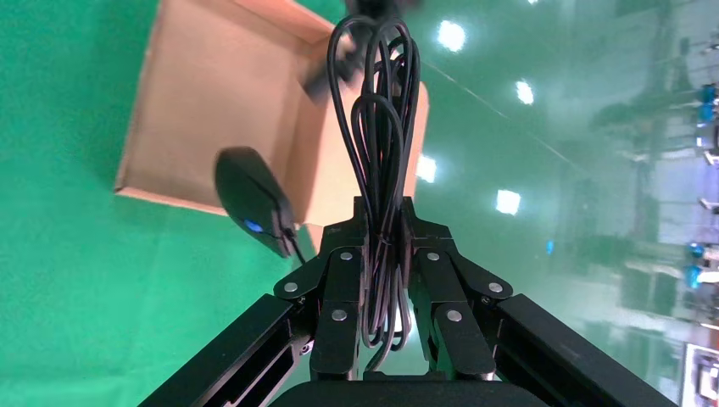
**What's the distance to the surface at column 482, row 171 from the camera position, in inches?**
Approximately 28.3 inches.

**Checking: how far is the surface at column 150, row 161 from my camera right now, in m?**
Approximately 0.359 meters.

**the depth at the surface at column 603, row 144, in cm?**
Approximately 111.3 centimeters.

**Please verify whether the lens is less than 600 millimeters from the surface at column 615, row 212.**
No.

